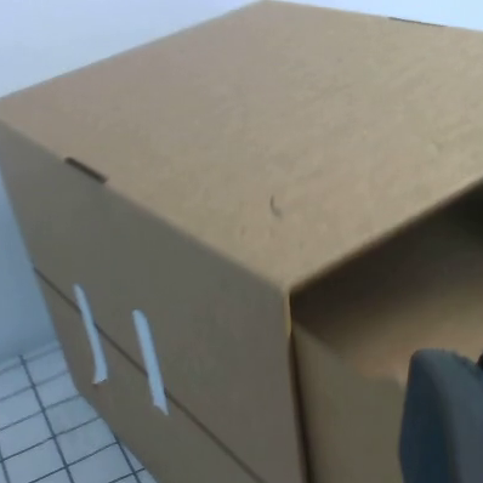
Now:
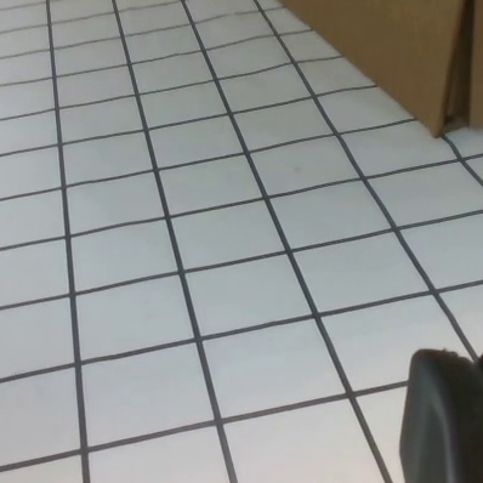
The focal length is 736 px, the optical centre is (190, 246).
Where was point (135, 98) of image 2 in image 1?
out of view
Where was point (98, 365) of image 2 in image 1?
out of view
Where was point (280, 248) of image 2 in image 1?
out of view
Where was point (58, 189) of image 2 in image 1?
out of view
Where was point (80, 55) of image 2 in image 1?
out of view
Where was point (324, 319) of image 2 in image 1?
out of view
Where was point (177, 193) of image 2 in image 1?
out of view
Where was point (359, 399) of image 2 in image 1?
out of view
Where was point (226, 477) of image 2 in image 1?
out of view
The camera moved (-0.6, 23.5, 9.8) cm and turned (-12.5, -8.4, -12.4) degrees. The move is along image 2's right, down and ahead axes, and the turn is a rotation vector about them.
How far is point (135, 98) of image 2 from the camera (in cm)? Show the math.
In image 1: out of view, so can't triangulate
Depth by eye ≈ 39.5 cm
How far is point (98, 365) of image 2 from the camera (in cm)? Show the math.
In image 1: out of view, so can't triangulate
Depth by eye ≈ 25.8 cm
